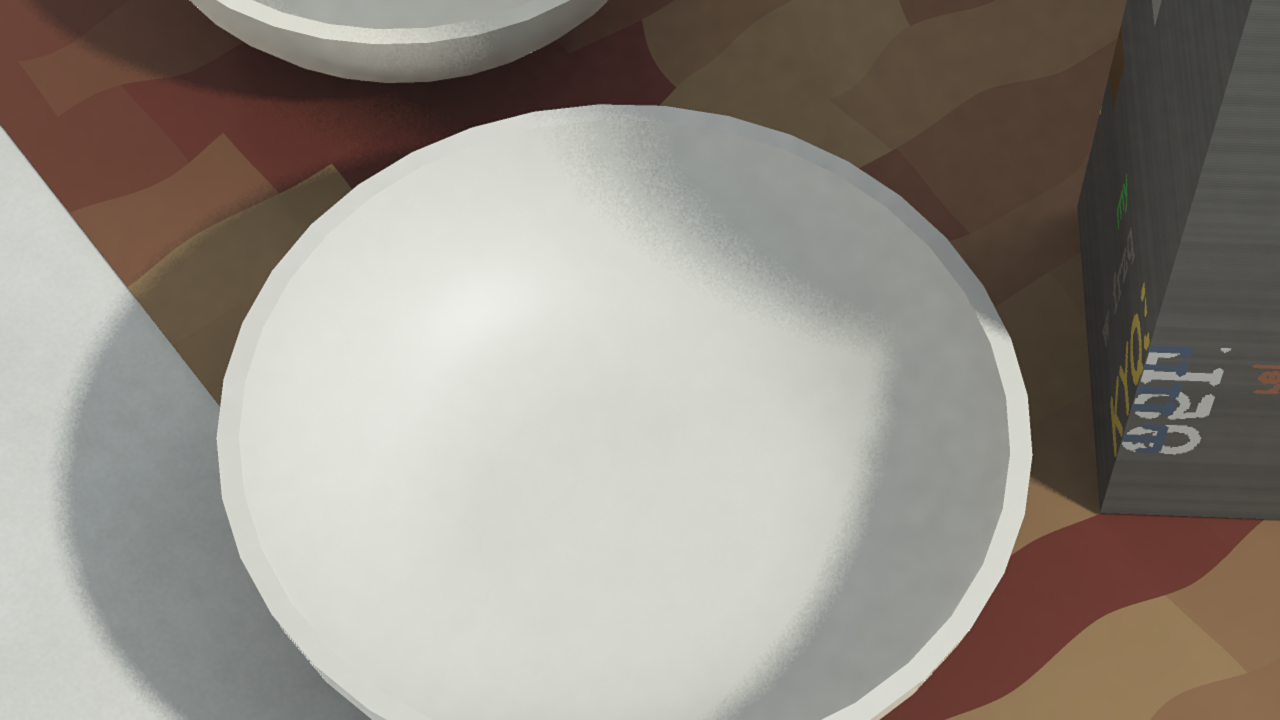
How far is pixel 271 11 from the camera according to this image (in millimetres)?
418

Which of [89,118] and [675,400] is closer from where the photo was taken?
[675,400]

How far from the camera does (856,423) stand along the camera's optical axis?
15.89 inches

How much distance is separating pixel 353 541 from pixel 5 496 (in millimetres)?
55

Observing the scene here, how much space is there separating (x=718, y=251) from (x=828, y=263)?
0.057ft

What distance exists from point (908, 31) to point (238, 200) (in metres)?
0.114

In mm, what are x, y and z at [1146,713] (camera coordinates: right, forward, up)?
(71, 386, -50)

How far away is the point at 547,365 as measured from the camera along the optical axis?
413mm

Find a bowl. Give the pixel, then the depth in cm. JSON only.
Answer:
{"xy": [624, 430], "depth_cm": 40.6}

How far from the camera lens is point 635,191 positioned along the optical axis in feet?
1.356

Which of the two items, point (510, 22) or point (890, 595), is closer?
point (890, 595)

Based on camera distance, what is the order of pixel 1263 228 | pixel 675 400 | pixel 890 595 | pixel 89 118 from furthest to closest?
1. pixel 89 118
2. pixel 675 400
3. pixel 890 595
4. pixel 1263 228

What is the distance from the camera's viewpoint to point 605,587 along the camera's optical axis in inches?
15.40

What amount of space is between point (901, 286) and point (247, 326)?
0.310 ft

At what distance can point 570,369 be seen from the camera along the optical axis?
1.353ft

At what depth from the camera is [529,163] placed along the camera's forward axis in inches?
16.10

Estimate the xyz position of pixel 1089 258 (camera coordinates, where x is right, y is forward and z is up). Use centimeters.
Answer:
(6.9, 42.2, 1.6)

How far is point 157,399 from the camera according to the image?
413 millimetres
